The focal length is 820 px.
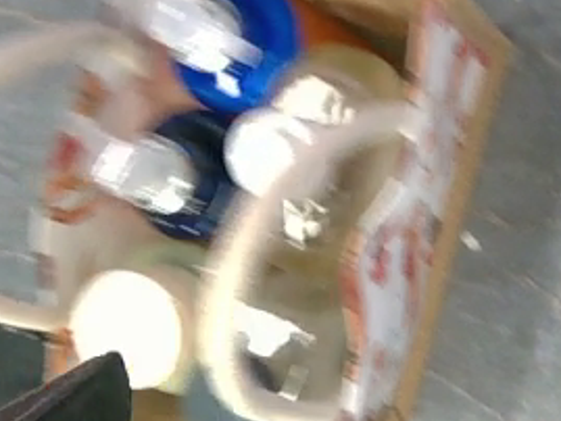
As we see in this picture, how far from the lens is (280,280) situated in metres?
0.320

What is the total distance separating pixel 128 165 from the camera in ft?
0.981

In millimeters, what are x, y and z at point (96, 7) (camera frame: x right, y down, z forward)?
(-108, -121, 517)

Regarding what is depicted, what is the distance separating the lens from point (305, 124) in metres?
0.278

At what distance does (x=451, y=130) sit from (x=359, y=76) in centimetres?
8.5

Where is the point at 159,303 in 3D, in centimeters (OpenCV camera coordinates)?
(-4.7, 3.7, 32.4)

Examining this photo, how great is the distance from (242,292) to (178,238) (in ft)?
0.466

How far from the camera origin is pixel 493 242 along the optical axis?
1.394 ft

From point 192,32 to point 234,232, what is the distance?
0.364 ft

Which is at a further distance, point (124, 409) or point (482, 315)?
point (482, 315)

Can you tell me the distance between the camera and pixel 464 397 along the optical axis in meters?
0.432

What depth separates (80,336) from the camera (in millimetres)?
339

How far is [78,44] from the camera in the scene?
12.35 inches

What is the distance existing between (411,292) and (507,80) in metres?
0.125

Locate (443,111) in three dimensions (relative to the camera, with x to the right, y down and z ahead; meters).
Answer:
(0.069, -0.041, 0.343)

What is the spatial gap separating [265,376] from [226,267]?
93 millimetres

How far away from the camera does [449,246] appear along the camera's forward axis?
431 mm

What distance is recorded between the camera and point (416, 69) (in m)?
0.287

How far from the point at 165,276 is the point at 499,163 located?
19.1 centimetres
